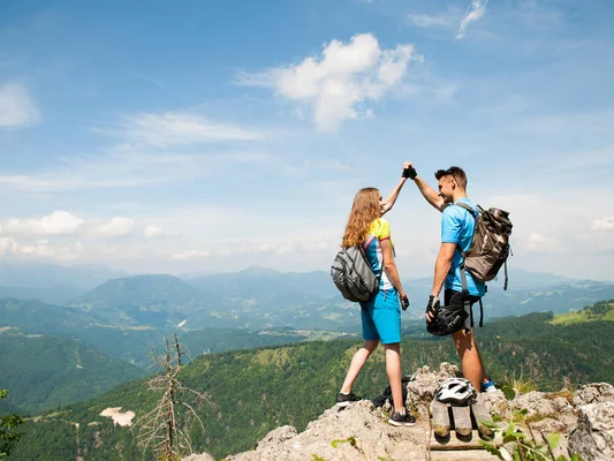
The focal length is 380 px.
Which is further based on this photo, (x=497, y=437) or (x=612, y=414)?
(x=612, y=414)

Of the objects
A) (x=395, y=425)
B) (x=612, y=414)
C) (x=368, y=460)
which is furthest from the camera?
(x=395, y=425)

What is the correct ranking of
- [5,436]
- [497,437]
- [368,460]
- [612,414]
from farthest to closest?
1. [5,436]
2. [368,460]
3. [612,414]
4. [497,437]

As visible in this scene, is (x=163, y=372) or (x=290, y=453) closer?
(x=290, y=453)

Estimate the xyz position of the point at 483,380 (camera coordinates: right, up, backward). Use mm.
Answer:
(2716, -2327, -5822)

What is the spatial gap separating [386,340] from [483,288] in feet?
5.17

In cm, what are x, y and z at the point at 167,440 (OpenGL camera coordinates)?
(-605, -917, -1645)

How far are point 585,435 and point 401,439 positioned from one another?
2196 mm

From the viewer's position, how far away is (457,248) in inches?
211

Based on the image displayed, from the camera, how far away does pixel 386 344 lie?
16.7 feet

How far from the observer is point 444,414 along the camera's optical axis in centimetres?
362

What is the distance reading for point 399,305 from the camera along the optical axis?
522 cm

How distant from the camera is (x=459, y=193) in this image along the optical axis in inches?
224

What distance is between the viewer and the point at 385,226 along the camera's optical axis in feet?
17.1

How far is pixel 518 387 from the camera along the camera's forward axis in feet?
23.0

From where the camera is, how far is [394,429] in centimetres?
486

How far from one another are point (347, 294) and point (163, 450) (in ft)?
51.3

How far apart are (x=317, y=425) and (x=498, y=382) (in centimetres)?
433

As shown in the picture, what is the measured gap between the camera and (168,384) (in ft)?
55.2

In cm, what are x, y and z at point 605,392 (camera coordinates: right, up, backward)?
(458, -249, -580)

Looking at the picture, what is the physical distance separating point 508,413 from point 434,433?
2.53 meters

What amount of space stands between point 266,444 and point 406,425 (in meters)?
2.87

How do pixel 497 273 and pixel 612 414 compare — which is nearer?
pixel 612 414
